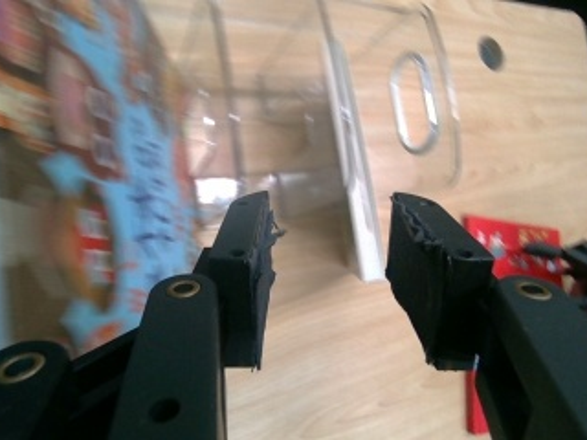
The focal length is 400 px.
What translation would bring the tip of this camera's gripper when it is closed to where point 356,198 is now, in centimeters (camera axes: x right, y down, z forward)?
(3.4, -1.7, 16.5)

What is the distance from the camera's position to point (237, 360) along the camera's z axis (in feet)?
0.278

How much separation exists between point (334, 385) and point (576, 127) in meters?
0.556

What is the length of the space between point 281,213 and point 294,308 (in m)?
0.091

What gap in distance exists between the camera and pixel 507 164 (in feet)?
1.758

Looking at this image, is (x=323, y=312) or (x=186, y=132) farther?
(x=323, y=312)

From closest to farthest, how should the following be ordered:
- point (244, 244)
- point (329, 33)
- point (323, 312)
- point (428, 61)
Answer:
point (244, 244)
point (329, 33)
point (428, 61)
point (323, 312)

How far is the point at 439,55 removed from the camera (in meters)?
0.294

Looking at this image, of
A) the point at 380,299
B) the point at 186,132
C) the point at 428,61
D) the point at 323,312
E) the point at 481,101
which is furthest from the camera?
the point at 481,101

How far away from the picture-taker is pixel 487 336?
3.00 inches

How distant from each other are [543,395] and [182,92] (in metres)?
0.355

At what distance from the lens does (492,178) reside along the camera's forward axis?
0.519 meters

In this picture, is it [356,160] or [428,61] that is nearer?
[356,160]

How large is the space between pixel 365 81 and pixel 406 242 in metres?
0.299

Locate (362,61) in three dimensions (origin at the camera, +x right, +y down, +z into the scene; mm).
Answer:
(62, -144, 361)

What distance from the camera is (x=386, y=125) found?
362 mm

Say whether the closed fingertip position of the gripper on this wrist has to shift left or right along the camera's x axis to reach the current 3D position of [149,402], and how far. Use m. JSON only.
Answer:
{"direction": "left", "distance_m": 0.028}

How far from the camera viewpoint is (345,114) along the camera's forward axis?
0.271 meters

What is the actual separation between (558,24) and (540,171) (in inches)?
10.43

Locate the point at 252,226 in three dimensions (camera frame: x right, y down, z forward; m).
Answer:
(-0.009, 0.001, 0.091)

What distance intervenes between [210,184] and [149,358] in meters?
0.308

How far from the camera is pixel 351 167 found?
0.273 metres

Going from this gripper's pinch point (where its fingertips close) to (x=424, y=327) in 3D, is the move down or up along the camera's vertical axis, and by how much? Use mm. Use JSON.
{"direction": "down", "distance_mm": 21}

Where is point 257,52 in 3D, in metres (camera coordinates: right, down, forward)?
(-0.036, -0.167, 0.395)

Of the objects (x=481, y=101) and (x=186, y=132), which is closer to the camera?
(x=186, y=132)

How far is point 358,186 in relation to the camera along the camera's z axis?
0.901ft

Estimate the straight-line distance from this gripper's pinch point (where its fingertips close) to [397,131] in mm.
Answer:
251
